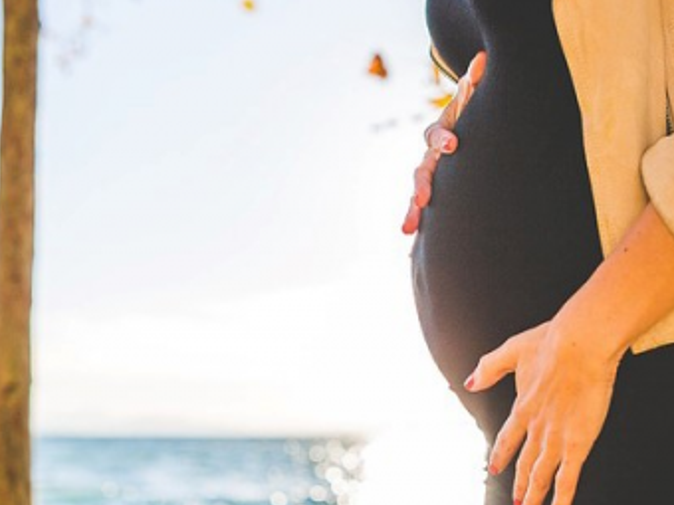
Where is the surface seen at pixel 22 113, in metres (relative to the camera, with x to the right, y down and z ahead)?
(-1.21, -0.54, 4.63)

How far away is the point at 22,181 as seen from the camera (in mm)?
4582

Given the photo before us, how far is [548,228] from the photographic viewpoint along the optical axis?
118cm

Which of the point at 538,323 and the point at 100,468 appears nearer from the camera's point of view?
the point at 538,323

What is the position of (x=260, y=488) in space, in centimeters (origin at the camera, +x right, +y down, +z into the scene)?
(-281, 881, 4408)

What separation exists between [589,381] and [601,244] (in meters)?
0.14

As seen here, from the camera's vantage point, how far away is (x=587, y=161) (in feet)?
3.73

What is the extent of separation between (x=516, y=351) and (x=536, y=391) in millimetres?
60

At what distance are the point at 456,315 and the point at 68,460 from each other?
193 feet

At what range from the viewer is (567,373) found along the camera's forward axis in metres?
1.07

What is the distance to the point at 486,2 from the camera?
1303 mm

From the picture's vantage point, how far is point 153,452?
6550cm

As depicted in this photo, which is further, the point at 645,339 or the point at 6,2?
the point at 6,2

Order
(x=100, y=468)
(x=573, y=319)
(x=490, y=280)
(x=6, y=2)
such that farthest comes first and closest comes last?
(x=100, y=468) > (x=6, y=2) > (x=490, y=280) > (x=573, y=319)

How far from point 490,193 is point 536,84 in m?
0.13

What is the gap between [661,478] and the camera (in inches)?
41.9

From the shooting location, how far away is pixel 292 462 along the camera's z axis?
6434cm

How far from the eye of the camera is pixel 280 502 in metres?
39.9

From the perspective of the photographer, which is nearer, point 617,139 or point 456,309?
point 617,139

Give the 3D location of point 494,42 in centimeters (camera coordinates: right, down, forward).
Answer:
(18, -24, 130)

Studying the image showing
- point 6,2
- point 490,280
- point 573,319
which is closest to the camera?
point 573,319

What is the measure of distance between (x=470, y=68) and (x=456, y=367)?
354 millimetres

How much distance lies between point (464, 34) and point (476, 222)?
0.94 feet
